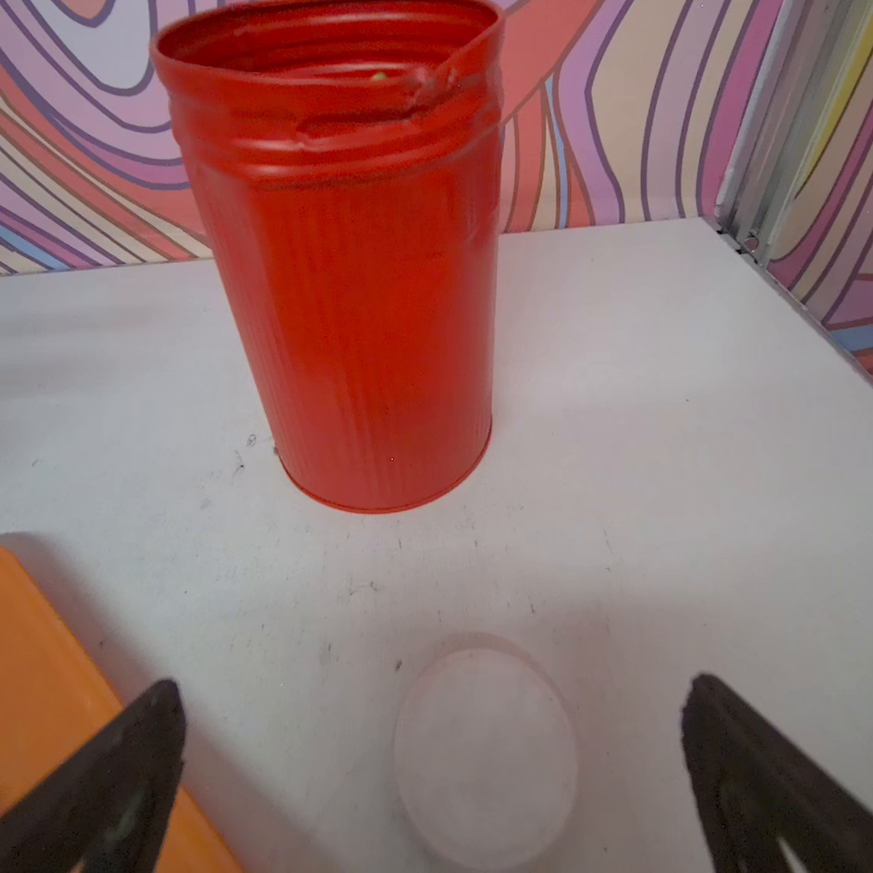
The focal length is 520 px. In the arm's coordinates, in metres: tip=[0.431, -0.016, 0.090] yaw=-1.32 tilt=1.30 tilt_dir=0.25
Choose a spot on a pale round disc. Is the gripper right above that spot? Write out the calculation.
Pale round disc: at (484, 756)
Going straight down, the gripper lands at: (444, 808)
Error right in the picture ~ 0.012 m
Error up in the picture ~ 0.012 m
Picture right, in the arm's axes = (cos(yaw), sin(yaw)) = (cos(-1.32), sin(-1.32)) = (0.248, -0.969)
Picture up, in the arm's axes = (-sin(yaw), cos(yaw)) = (0.969, 0.248)
Move = error right * picture right + error up * picture up = 0.012 * (0.248, -0.969) + 0.012 * (0.969, 0.248) = (0.015, -0.009) m
Goal = tip + move = (0.431, -0.016) + (0.015, -0.009) = (0.446, -0.025) m
Length of the move = sqrt(0.015**2 + (-0.009)**2) = 0.017 m
Lined up (within 0.02 m)? 0.017 < 0.02, so yes
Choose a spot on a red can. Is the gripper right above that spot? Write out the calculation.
Red can: at (365, 311)
Going straight down, the gripper lands at: (444, 808)
Error right in the picture ~ -0.023 m
Error up in the picture ~ 0.101 m
Picture right, in the arm's axes = (cos(yaw), sin(yaw)) = (cos(-1.32), sin(-1.32)) = (0.248, -0.969)
Picture up, in the arm's axes = (-sin(yaw), cos(yaw)) = (0.969, 0.248)
Move = error right * picture right + error up * picture up = -0.023 * (0.248, -0.969) + 0.101 * (0.969, 0.248) = (0.092, 0.047) m
Goal = tip + move = (0.431, -0.016) + (0.092, 0.047) = (0.523, 0.031) m
Length of the move = sqrt(0.092**2 + 0.047**2) = 0.103 m
Lined up (within 0.02 m)? 0.103 >= 0.02, so no
